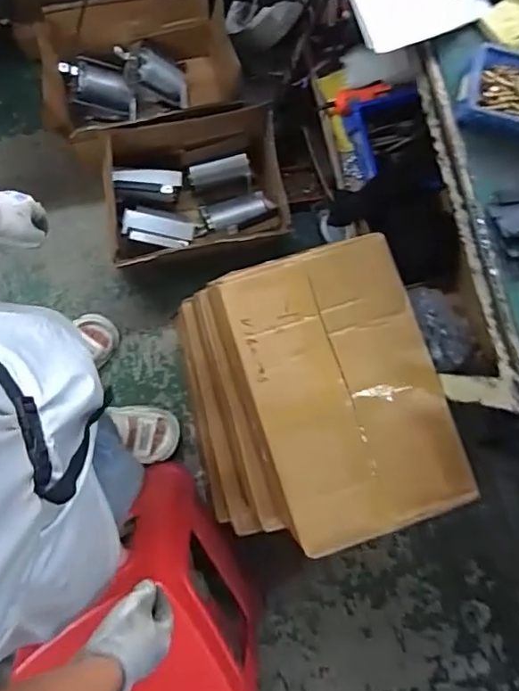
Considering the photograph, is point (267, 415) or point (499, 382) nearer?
point (499, 382)

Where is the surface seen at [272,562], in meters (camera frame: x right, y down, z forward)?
(0.007, 0.512, 1.530)

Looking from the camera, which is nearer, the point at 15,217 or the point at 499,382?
the point at 15,217

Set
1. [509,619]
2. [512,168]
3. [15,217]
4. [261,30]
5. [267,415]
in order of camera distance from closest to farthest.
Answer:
[15,217] → [512,168] → [267,415] → [261,30] → [509,619]

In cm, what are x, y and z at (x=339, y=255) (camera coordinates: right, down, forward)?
(11.9, -15.3, 87.9)

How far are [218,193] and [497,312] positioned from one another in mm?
865

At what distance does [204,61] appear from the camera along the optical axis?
136.2 cm

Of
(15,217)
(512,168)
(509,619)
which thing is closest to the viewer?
(15,217)

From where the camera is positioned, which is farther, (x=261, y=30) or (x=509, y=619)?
(x=509, y=619)

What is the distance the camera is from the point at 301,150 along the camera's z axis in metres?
1.390

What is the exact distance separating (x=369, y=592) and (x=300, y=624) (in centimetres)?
18.3

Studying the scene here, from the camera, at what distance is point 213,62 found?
136.1 cm

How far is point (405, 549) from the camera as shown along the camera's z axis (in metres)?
1.542

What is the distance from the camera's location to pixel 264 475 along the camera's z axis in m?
1.043

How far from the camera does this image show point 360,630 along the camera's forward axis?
57.53 inches

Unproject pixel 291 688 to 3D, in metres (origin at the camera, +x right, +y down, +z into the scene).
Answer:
(0.042, 0.744, 1.459)

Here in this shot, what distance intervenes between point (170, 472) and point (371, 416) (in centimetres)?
62.7

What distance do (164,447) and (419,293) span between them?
72.4cm

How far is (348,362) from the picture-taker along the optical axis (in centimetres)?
90.2

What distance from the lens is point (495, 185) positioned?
2.364ft

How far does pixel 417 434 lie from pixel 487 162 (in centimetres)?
41.2

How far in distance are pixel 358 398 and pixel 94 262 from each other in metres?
0.794

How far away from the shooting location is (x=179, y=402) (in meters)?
1.417
